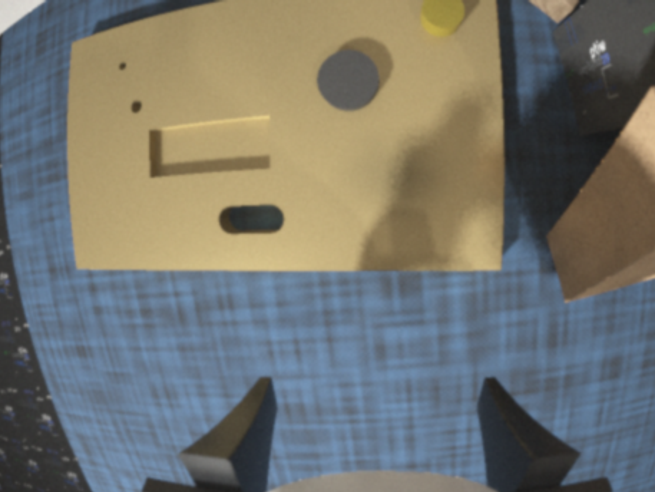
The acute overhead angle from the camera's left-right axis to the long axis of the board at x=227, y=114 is 2°.
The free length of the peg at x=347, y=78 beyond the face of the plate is 6 millimeters.
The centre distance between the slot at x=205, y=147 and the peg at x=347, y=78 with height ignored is 64 millimeters.
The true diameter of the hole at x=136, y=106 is 6 millimeters.
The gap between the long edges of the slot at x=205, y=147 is 21 millimeters.
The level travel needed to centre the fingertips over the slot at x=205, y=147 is 112 millimeters.
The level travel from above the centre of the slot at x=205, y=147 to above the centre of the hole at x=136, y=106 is 42 millimeters.
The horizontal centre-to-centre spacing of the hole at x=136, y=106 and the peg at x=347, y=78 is 95 millimeters.
